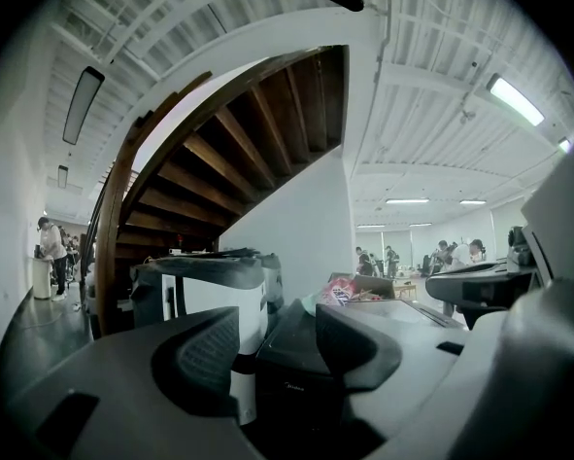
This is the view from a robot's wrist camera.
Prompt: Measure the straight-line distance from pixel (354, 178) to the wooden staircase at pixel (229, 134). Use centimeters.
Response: ~249.9 centimeters

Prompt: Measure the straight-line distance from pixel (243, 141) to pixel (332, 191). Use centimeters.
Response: ~125.8 centimeters

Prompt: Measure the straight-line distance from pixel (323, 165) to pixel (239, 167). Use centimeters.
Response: ~115.6 centimeters

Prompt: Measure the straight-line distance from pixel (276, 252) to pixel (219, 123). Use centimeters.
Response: ~151.0 centimeters

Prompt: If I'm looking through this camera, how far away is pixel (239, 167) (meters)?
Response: ~1.408 meters

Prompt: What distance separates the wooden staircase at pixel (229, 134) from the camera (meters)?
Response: ~0.956 meters

